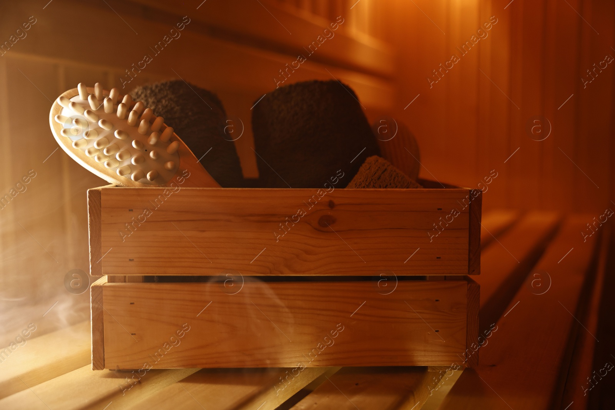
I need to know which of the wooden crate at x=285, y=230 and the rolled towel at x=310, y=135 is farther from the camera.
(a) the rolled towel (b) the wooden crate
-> a
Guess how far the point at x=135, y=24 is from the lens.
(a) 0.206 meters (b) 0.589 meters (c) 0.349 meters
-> b
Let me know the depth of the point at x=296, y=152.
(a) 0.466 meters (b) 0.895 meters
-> a
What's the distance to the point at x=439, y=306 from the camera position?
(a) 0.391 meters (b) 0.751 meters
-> a
